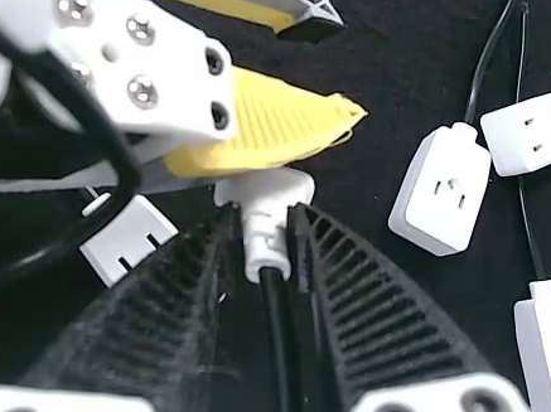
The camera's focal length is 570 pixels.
(1) Can you estimate how wide the white plug located at (435, 209) actually is?
Solution: About 32 millimetres across.
(2) Report the depth value at the white plug located at (435, 209).
Solution: I'd estimate 226 millimetres.
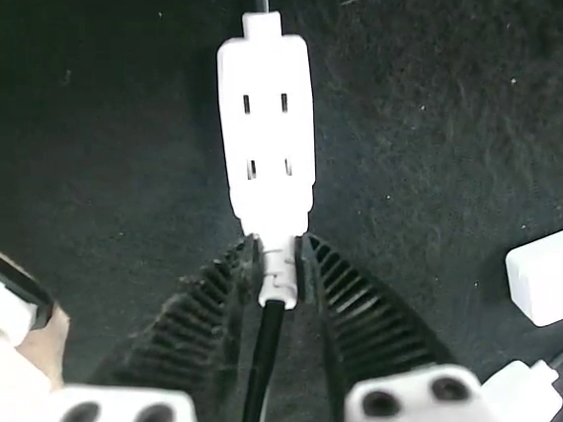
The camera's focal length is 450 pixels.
(3) Report the depth value at the white plug located at (264, 81).
Solution: I'd estimate 135 millimetres.
